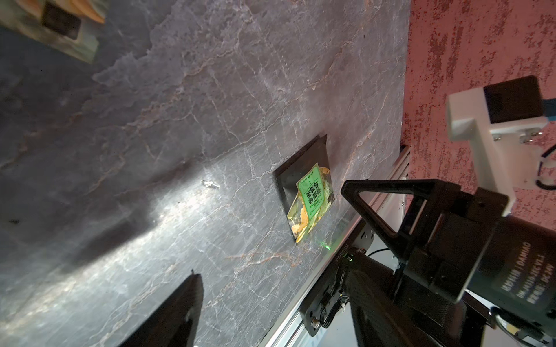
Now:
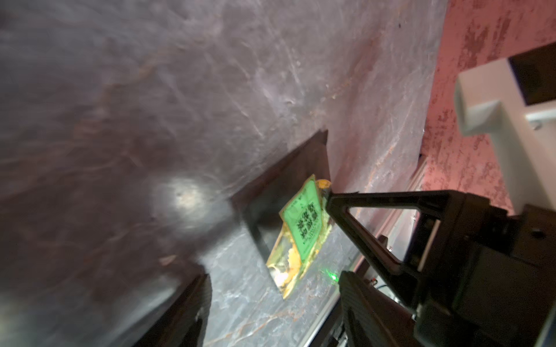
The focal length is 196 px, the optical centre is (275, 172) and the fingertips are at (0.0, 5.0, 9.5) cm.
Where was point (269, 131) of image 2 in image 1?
[268, 108]
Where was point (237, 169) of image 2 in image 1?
[248, 131]
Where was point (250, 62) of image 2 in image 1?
[255, 63]
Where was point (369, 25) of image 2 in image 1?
[338, 38]
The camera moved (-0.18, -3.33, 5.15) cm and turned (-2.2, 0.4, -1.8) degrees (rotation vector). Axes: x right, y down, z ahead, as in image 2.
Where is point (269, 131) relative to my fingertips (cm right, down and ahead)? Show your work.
In image 1: (268, 108)
Lens distortion: small, but non-square pixels can throw off triangulation
Depth by eye ≈ 10.1 cm
Right of the camera = (x - centre x) · depth / focal length = (269 - 275) · 10.1 / 196 = -0.3 cm
Down from the camera = (y - centre y) · depth / focal length = (131 - 172) · 10.1 / 196 = -2.1 cm
Offset = (right, down, depth) - fingertips = (-0.3, -2.1, 10.1) - (0.0, 5.0, 9.5) = (-0.3, -7.1, 0.6) cm
Between the fingers? no
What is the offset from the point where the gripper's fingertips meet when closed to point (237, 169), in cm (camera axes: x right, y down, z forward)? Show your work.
In image 1: (248, 131)
Lens distortion: small, but non-square pixels can throw off triangulation
Depth by eye ≈ 9.3 cm
Right of the camera = (x - centre x) · depth / focal length = (237 - 275) · 9.3 / 196 = -1.8 cm
Down from the camera = (y - centre y) · depth / focal length = (169 - 172) · 9.3 / 196 = -0.1 cm
Offset = (right, down, depth) - fingertips = (-1.8, -0.1, 9.3) - (0.0, 5.0, 9.5) = (-1.8, -5.1, -0.2) cm
Between the fingers? no
